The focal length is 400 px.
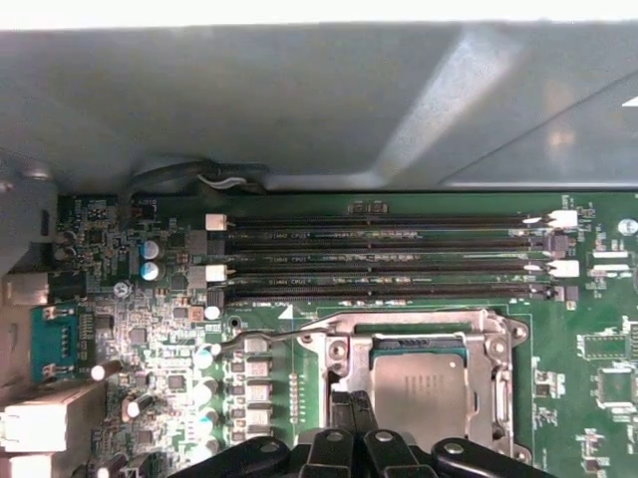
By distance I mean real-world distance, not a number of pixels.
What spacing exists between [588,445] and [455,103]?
179 millimetres

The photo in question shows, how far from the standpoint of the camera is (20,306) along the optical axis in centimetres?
15.6

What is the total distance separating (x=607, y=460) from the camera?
175 mm

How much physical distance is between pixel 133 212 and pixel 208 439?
0.347 ft

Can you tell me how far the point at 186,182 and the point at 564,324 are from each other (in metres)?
0.176

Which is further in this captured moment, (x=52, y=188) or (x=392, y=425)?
(x=392, y=425)

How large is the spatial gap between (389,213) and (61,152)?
0.123 meters

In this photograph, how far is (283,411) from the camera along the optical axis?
17.4 centimetres

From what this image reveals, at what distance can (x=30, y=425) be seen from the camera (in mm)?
144

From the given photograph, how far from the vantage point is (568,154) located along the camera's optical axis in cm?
12.0

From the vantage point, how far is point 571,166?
0.456 feet

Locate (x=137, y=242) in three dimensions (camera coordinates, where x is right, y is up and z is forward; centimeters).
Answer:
(-8.1, 0.1, 17.5)

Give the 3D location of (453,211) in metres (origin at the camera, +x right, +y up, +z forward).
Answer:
(0.060, 0.014, 0.175)

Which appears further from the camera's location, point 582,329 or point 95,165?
point 582,329

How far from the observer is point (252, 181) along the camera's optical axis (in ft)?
0.552

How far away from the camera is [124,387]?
0.570 ft

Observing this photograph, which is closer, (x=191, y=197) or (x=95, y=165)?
(x=95, y=165)
